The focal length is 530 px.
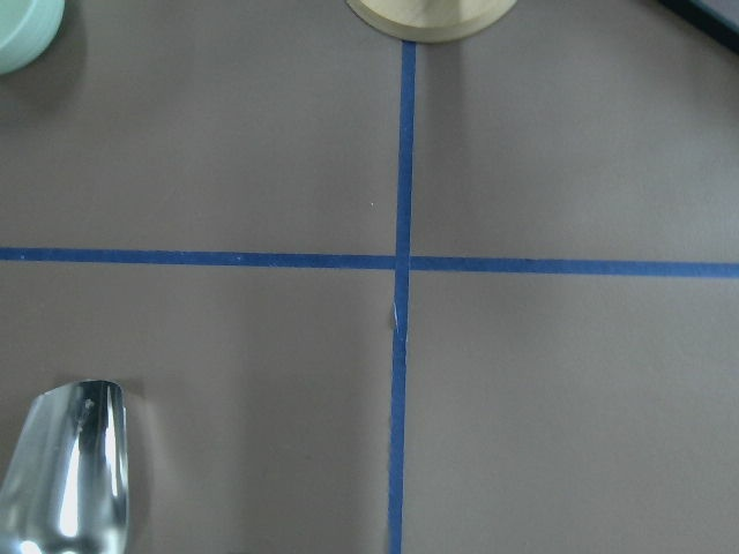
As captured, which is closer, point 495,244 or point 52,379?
point 495,244

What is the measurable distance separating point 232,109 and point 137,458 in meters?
0.265

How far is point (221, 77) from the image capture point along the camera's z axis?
15.50 inches

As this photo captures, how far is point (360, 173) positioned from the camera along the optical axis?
1.250 feet

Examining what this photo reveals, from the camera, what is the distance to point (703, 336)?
0.355 metres

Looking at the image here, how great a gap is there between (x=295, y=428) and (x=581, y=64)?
0.324 meters

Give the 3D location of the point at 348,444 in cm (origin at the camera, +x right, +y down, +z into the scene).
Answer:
(-1.6, 11.9, 37.4)

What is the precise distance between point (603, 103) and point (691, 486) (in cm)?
26.4

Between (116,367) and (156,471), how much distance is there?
0.081 metres

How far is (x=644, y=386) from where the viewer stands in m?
0.357

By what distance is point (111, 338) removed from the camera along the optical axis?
39.4 centimetres

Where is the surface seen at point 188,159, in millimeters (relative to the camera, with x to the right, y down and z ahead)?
(-134, -85, 394)

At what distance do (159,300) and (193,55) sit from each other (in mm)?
183

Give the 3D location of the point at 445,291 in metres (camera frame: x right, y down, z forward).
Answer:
(0.052, 0.011, 0.372)

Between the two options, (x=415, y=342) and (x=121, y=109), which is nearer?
(x=415, y=342)

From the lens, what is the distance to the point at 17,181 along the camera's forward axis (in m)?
0.406

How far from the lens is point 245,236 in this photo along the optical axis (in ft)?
1.271

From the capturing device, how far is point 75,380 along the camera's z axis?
396 millimetres

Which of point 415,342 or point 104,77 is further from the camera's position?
point 104,77

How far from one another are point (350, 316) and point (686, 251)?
9.12 inches

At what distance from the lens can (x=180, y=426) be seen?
0.387 meters
